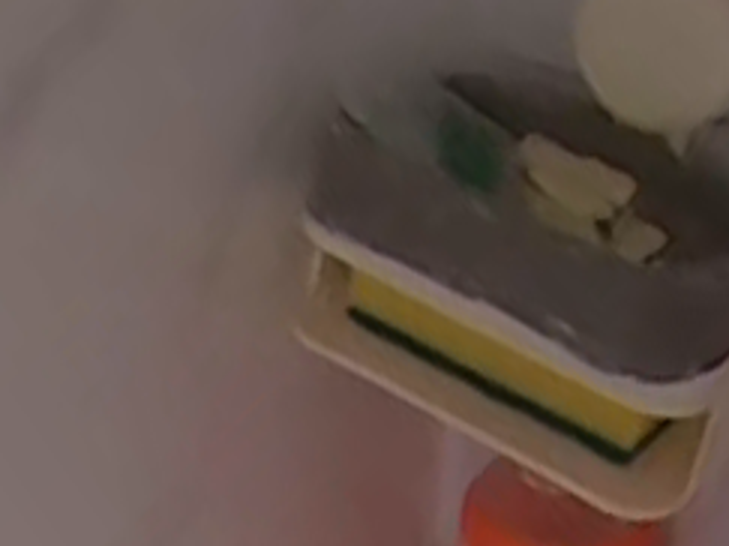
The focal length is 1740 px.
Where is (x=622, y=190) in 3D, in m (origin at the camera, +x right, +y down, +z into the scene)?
(0.075, -0.024, 0.502)

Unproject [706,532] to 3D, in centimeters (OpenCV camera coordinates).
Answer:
(11.5, 8.8, 58.1)

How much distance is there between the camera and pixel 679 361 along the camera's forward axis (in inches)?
17.00

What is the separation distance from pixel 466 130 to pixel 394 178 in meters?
0.044

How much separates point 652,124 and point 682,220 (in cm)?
2.9

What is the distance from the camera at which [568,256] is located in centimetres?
44.0

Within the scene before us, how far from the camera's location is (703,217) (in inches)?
19.60

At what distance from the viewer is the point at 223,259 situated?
0.493 metres

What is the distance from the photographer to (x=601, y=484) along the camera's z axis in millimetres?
481

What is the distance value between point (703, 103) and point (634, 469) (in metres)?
0.107

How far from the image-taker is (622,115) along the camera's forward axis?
507 millimetres

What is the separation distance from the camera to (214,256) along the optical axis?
0.491m

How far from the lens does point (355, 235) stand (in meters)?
0.478

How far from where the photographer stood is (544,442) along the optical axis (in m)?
0.490

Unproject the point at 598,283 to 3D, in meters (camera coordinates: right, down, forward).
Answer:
(0.059, 0.003, 0.436)
